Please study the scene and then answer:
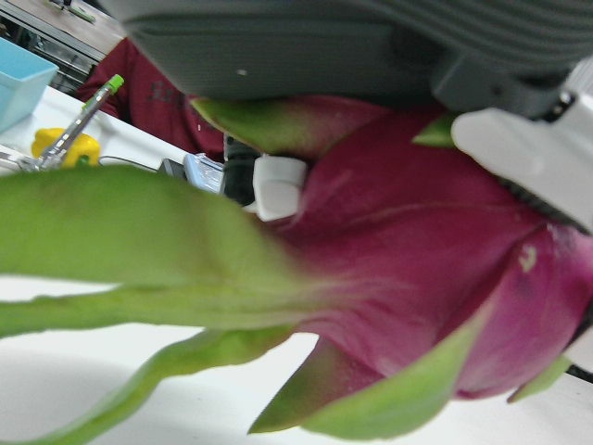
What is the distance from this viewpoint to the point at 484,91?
0.236 ft

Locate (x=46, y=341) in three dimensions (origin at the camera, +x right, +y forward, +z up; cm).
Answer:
(-16.0, 27.2, -7.7)

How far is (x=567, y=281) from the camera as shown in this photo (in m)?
0.087

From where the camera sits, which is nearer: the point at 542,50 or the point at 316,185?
the point at 542,50

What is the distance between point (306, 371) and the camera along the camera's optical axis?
110 mm

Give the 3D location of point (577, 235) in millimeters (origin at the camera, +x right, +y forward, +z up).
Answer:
(56, 86, -3)

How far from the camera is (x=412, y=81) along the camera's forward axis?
0.084m

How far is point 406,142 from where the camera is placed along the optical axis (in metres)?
0.089

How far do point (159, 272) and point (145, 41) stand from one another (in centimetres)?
4.4

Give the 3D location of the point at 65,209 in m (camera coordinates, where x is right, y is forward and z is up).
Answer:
(-0.042, 0.078, 0.002)

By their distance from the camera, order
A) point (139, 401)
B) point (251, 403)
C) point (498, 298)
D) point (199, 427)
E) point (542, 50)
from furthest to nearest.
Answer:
point (251, 403), point (199, 427), point (139, 401), point (498, 298), point (542, 50)

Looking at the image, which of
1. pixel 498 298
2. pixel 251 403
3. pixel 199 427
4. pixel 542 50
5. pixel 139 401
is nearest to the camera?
pixel 542 50

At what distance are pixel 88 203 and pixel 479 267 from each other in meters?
0.077

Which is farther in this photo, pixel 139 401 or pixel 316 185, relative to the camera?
pixel 139 401

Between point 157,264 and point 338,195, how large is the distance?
4.0cm

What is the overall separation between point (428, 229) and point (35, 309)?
0.090 metres

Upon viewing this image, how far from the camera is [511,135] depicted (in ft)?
0.235

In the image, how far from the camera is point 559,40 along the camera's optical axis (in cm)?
6.2

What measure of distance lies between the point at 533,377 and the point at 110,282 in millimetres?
95

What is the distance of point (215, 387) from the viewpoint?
1.046 ft

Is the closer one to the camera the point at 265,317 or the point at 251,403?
the point at 265,317

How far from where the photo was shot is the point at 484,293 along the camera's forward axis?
0.280 ft

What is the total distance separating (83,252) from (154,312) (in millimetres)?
21
